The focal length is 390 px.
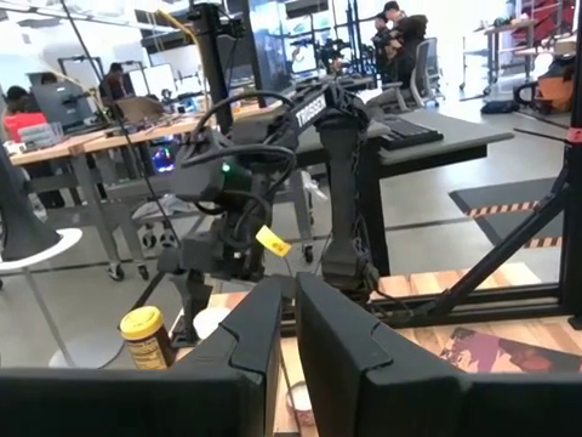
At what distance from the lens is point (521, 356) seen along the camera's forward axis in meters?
0.63

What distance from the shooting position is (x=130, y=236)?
263.9 centimetres

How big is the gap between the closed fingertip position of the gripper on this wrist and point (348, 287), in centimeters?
62.1

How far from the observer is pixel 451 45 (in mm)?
4899

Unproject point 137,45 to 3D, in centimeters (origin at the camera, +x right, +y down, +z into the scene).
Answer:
(-175.1, -197.1, 433.8)

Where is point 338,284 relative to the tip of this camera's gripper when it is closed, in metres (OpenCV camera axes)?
(0.084, 0.099, 0.605)

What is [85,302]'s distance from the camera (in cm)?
248.0

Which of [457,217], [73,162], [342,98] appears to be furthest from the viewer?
[457,217]

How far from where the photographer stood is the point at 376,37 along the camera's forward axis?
448.9 centimetres

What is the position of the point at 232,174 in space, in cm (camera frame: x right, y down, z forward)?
(-6.4, -4.8, 42.1)

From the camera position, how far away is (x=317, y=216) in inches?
117.25

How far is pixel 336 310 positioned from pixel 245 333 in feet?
0.07

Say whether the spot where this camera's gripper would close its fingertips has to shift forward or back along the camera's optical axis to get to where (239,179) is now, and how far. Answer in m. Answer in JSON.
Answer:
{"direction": "forward", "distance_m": 0.321}

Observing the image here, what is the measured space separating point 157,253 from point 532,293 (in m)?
2.64

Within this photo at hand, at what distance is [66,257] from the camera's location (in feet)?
10.51

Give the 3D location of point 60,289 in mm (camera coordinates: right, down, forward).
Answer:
(-1684, 518, 2709)

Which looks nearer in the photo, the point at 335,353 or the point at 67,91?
the point at 335,353

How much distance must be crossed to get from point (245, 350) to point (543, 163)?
155.47 inches

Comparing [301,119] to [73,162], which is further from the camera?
[73,162]

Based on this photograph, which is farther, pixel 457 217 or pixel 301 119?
pixel 457 217

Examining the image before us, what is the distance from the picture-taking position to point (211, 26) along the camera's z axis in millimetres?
1025

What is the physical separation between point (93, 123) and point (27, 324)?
66.10 inches

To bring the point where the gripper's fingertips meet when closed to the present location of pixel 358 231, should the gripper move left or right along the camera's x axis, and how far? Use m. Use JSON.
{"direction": "right", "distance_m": 0.119}

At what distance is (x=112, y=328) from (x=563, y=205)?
2.20 meters

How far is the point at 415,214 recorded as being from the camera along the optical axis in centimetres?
288.2

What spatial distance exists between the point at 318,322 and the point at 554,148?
169.81 inches

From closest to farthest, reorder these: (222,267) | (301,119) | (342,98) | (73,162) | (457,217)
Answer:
(222,267), (301,119), (342,98), (73,162), (457,217)
